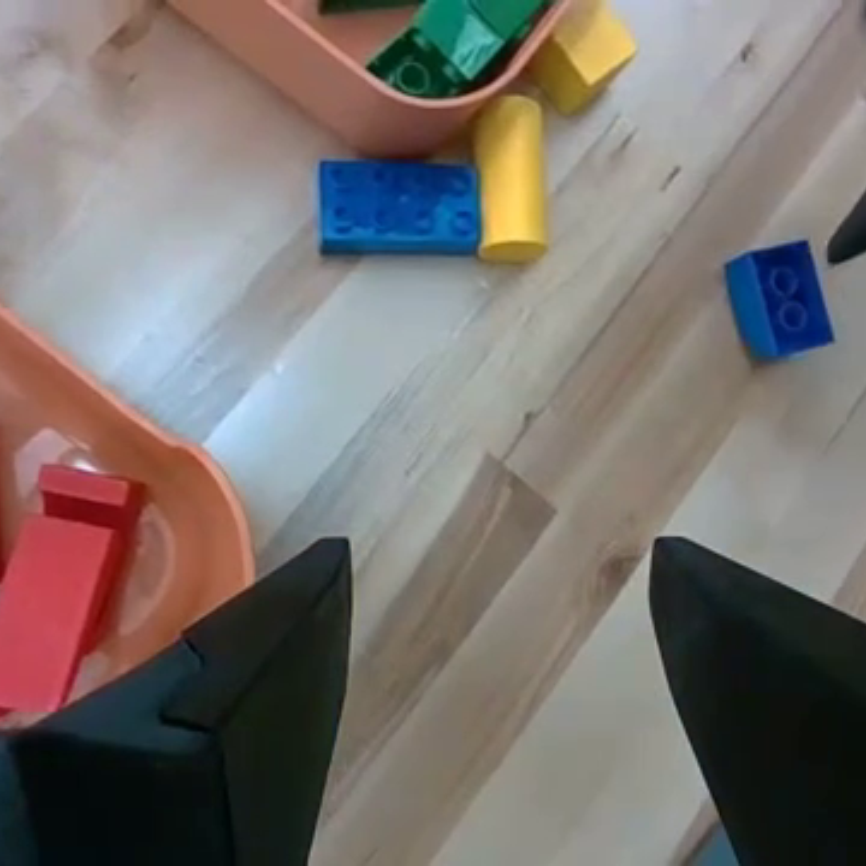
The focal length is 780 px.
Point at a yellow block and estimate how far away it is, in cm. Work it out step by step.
Pixel: (511, 176)
Endpoints: (479, 181), (544, 177)
Size in the image = sqrt((544 - 479)**2 + (181 - 177)**2) = 65 px
Real size ~ 2.6 cm
Depth = focal length * real size / size in the image = 780 * 2.6 / 65 = 31.2 cm
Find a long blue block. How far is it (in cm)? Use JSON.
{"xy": [398, 205], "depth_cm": 30.7}
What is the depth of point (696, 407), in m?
0.351
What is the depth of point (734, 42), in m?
0.369
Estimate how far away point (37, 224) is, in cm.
29.6
